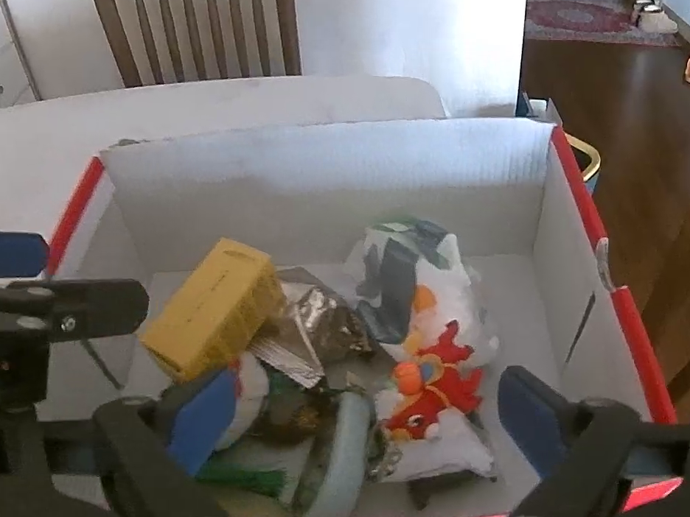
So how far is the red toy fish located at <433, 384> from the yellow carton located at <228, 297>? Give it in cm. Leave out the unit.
10.0

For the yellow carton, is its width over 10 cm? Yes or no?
No.

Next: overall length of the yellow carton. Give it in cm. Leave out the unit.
7.2

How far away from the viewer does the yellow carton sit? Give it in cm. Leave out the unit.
24.5

